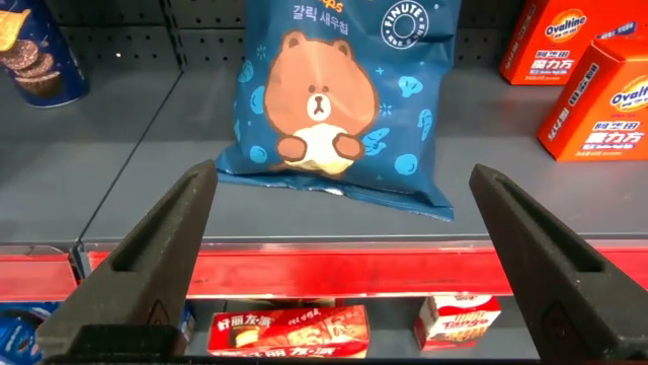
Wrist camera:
Prompt: Find the depth of the spot at pixel [304, 88]. Measure in mm. Just the number.
Response: 211

Prompt: How far away from the viewer does the bear-printed blue bag at pixel [339, 101] sit, in mm? Just the number. It may not be in the frame, in which case answer "skip".
Response: 212

